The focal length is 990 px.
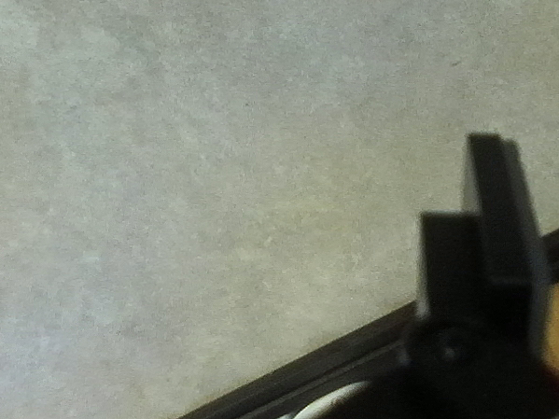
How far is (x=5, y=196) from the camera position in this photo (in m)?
0.46

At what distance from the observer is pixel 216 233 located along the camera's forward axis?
1.534 feet

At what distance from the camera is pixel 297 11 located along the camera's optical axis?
0.41 metres

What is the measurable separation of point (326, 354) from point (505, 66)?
0.552 ft

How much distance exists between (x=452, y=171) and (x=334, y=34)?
8.6 centimetres

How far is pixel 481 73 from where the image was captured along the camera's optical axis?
0.43 m

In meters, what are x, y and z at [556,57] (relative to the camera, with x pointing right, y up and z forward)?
(0.122, 0.067, 0.422)

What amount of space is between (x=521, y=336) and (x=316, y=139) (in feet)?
1.10

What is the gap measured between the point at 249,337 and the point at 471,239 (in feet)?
1.23

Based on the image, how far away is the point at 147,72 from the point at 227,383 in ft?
0.55

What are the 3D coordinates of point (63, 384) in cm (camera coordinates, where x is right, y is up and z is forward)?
(-10.6, -8.5, 51.0)

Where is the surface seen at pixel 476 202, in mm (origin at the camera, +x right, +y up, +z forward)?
(25, 1, 124)

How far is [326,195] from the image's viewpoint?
45.6cm

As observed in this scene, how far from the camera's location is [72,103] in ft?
1.44

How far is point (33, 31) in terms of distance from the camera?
0.42m

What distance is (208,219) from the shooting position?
46.4 cm

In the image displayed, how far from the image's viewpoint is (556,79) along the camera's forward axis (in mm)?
427
